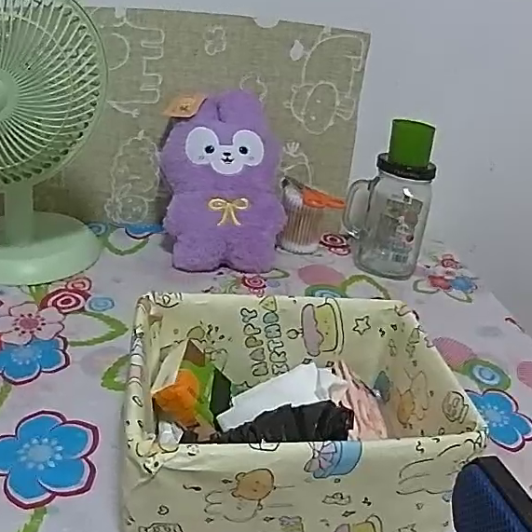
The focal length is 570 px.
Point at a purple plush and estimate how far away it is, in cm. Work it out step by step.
Location: (218, 159)
Opposite edges: (168, 183), (278, 180)
Span in pixels = √((278 - 168)² + (183 - 180)²) = 110 px
Physical span ≈ 12.7 cm
Distance = focal length × physical span / span in pixels = 570 × 12.7 / 110 = 65.8 cm
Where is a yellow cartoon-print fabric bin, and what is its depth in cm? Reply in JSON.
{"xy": [337, 497], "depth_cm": 28.4}
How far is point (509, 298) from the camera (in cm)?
88.4
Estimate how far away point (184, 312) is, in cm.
39.3
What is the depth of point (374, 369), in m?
0.424
